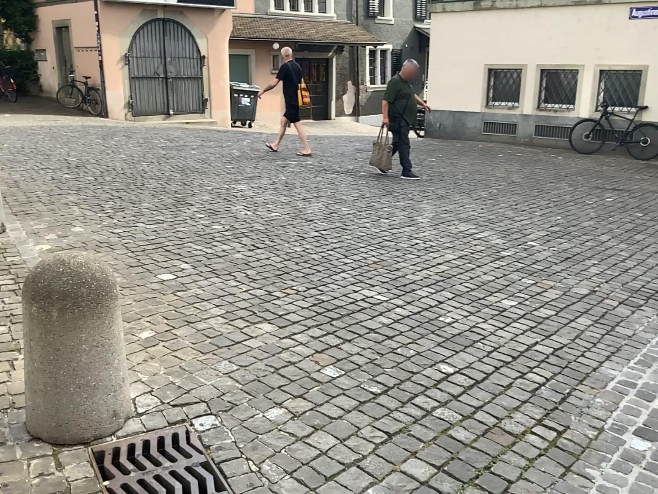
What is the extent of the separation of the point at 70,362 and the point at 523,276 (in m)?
3.58

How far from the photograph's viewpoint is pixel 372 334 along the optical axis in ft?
12.0

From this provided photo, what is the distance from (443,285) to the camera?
4.65m

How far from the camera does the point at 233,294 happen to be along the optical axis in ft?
13.4

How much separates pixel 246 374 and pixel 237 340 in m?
0.40

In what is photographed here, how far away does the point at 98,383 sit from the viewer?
2429mm

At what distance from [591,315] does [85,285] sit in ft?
10.6

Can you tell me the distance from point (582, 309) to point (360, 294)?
4.81ft

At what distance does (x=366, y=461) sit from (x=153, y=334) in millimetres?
1472

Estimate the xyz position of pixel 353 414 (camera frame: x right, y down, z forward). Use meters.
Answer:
(0.11, 0.71, 2.76)

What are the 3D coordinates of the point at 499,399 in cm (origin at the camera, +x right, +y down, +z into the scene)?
(78, 70, 304)

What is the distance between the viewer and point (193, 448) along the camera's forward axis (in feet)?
8.07

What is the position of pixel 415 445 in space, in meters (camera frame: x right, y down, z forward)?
(0.34, 0.78, 2.58)

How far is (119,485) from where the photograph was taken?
2.23 m

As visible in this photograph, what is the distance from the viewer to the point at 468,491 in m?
2.33

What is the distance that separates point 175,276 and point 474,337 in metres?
1.96

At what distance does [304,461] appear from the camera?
2401 mm

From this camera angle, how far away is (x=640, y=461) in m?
2.65
